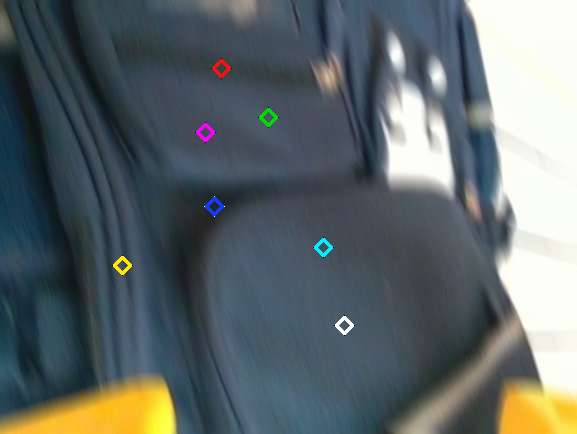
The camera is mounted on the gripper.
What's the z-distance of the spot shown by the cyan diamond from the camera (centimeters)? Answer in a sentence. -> The depth at the spot shown by the cyan diamond is 20.5 cm.
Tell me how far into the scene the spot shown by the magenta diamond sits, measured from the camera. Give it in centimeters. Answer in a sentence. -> The camera's distance to the spot shown by the magenta diamond comes out to 19.0 cm.
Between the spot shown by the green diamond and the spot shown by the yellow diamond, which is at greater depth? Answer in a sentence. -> Of the spot shown by the green diamond and the spot shown by the yellow diamond, the one with the larger depth is the spot shown by the green diamond.
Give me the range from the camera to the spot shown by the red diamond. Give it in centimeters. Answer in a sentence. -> The camera's distance to the spot shown by the red diamond comes out to 20.5 cm.
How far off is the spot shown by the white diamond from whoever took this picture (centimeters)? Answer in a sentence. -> Looking through the camera, the spot shown by the white diamond is about 20.4 cm away.
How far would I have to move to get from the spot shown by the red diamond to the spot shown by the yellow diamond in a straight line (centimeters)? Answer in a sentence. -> distance from the spot shown by the red diamond to the spot shown by the yellow diamond is roughly 9.1 cm
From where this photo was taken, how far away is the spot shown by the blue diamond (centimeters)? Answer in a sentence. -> The depth at the spot shown by the blue diamond is 18.8 cm.
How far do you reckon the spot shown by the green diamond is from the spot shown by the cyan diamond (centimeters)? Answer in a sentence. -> The vector from the spot shown by the green diamond to the spot shown by the cyan diamond has a length of 6.0 cm.
